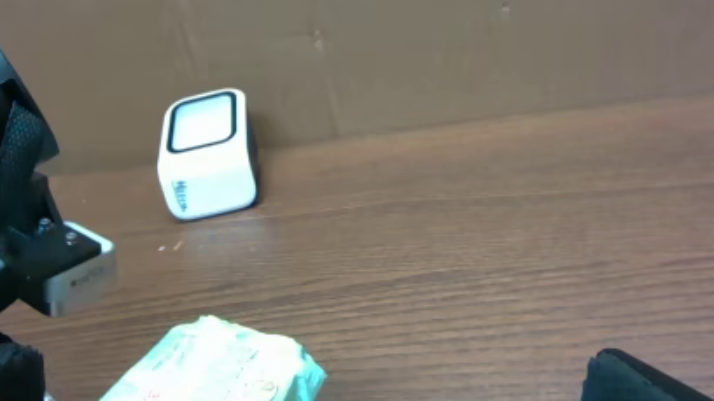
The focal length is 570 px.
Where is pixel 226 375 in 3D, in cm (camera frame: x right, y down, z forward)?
(-4.7, 6.2, 20.4)

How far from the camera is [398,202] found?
1.634ft

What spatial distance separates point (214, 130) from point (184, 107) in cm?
6.1

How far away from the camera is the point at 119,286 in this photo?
1.548ft

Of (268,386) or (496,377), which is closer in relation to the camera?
(268,386)

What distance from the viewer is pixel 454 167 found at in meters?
0.535

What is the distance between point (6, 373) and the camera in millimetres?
83

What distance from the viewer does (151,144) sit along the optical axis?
701 millimetres

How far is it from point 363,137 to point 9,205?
0.459m

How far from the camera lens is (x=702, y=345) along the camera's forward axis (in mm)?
312

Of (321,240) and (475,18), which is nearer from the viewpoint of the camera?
(321,240)

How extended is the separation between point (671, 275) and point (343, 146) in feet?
1.155

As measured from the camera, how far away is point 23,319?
0.456 meters

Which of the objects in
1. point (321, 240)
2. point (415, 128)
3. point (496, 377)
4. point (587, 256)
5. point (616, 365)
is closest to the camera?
point (616, 365)

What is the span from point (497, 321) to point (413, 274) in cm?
7.4

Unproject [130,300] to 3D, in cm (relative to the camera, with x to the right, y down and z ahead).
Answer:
(-18.4, 8.0, 45.1)

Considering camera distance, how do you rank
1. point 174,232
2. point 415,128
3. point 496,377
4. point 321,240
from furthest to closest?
point 415,128 → point 174,232 → point 321,240 → point 496,377

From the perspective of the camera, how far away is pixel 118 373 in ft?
1.239

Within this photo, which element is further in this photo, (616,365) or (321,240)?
(321,240)

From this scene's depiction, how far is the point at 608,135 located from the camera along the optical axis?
1.725 ft

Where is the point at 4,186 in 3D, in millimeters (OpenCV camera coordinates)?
(-127, -5, 195)

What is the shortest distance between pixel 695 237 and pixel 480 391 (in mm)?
187

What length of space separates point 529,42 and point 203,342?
46.3 cm
